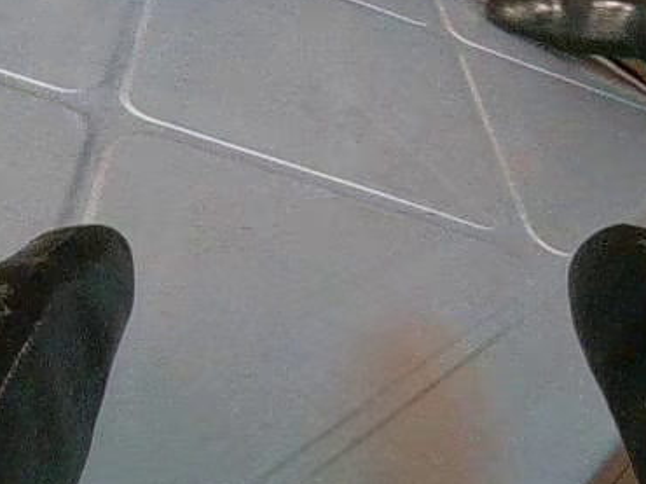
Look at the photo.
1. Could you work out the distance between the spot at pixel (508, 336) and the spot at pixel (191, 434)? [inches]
3.0 inches
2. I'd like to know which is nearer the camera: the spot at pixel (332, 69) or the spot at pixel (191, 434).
The spot at pixel (191, 434)
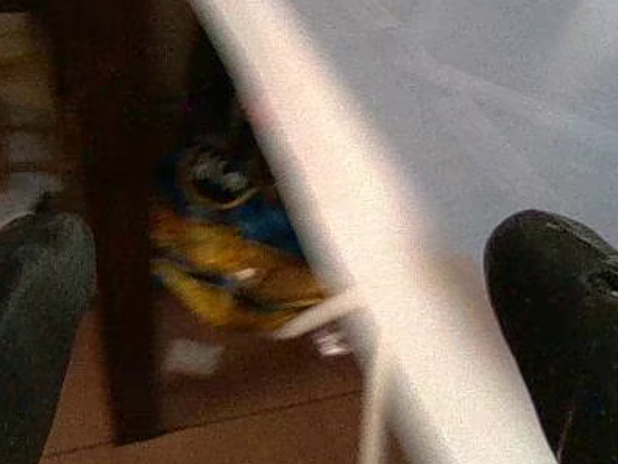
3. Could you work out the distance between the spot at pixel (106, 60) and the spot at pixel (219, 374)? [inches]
21.6 inches
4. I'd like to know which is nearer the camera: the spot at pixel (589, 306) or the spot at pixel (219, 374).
The spot at pixel (589, 306)
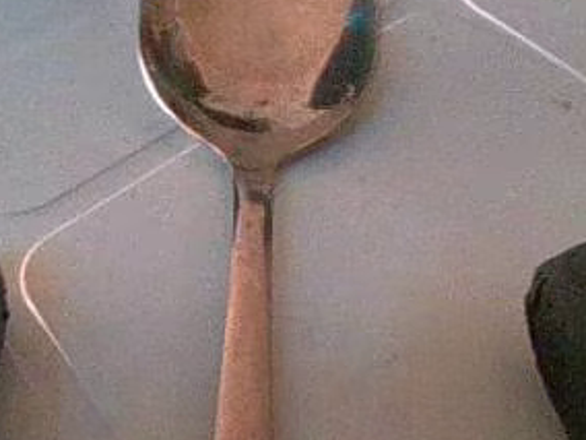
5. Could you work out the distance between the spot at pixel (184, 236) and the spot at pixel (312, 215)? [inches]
0.8 inches
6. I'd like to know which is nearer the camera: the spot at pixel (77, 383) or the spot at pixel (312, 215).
The spot at pixel (77, 383)
